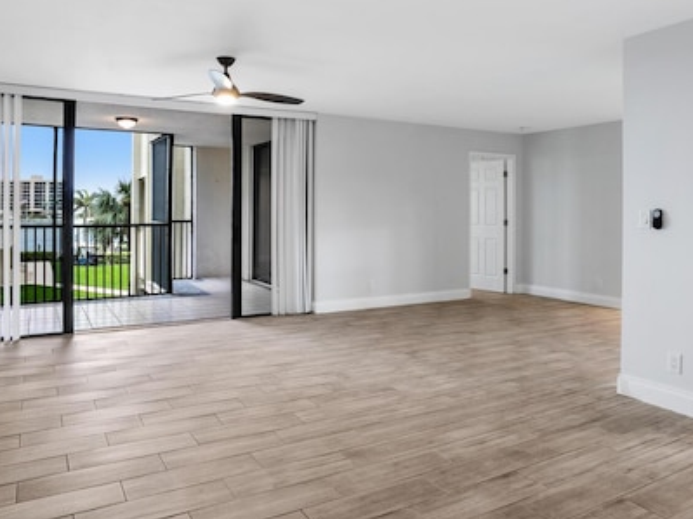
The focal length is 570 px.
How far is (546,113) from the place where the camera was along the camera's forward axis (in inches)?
271

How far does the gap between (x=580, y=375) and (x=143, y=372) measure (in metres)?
3.45

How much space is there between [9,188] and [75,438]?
336 centimetres

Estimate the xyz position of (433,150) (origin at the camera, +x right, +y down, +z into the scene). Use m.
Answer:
(1.24, -1.56, 7.94)

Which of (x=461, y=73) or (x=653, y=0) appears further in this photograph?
(x=461, y=73)

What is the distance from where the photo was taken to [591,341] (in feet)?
18.5

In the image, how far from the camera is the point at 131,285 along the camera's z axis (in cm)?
907

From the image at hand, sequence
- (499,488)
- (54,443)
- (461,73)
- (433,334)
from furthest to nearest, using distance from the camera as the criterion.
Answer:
(433,334), (461,73), (54,443), (499,488)

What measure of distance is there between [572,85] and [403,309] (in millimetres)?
3444

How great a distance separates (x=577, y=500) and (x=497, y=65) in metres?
3.42

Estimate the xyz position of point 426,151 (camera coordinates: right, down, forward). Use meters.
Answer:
(1.13, -1.52, 7.88)

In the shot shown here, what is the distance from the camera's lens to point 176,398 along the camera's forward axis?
4.01 metres

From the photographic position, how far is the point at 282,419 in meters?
3.61

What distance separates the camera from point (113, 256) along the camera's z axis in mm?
8879

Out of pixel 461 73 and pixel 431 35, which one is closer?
pixel 431 35

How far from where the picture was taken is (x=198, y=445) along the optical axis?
324cm

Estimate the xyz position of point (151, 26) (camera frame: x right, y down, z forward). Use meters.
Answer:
(-1.30, -1.57, 3.78)

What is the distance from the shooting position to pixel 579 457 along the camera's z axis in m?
3.01

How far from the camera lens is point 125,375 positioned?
15.0ft

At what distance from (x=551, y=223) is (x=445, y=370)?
4658 mm

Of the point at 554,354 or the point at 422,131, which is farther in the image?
the point at 422,131

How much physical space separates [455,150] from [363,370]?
14.8 ft

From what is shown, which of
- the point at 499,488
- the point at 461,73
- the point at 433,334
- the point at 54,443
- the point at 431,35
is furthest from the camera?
the point at 433,334
